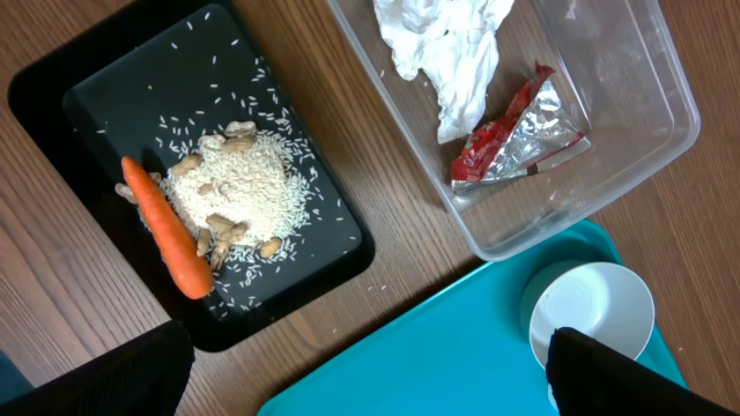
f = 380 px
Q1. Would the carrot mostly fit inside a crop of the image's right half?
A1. No

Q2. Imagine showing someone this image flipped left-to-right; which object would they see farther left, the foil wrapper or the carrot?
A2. The foil wrapper

